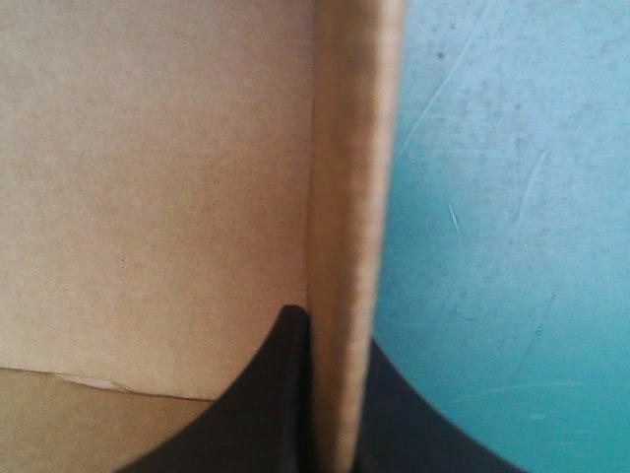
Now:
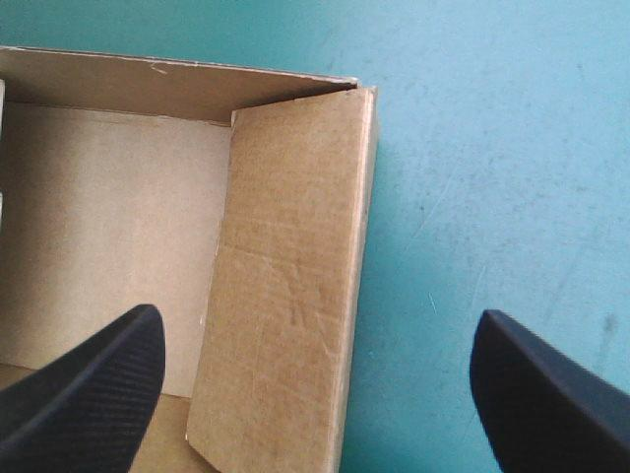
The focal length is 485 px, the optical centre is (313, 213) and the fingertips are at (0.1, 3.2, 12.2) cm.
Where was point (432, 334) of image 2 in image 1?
[451, 267]
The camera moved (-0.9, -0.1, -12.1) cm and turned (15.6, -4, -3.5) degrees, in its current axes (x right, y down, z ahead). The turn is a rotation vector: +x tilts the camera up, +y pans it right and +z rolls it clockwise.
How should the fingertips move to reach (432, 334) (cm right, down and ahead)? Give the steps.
Same point in image 1: (451, 267)
Lens distortion: small
With the camera's turn undone = (451, 267) rotated by (-15.6, 4, 3.5) degrees = (492, 422)
Shift in y = 422 - 334 = 88 px
Pixels from centre = 422 - 213 = 209 px
Depth = (focal length × move down - pixels from centre × move ahead) / shift = (485 × (-0.1) - 209 × (-12.1)) / 88 = (-48.5 - (-2528.9)) / 88 = 2480.4 / 88 = 28.2 cm
Right of the camera = (x - centre x) × depth / focal length = (432 - 313) × 28.2 / 485 = 6.9 cm
Down from the camera = (y - centre y) × depth / focal length = (334 - 213) × 28.2 / 485 = 7.0 cm
From the fingertips = (right, down, depth) - fingertips = (6.9, 7.0, 28.2) - (0.1, 3.2, 12.2) = (6.8, 3.8, 16.0) cm
Between the fingers? no
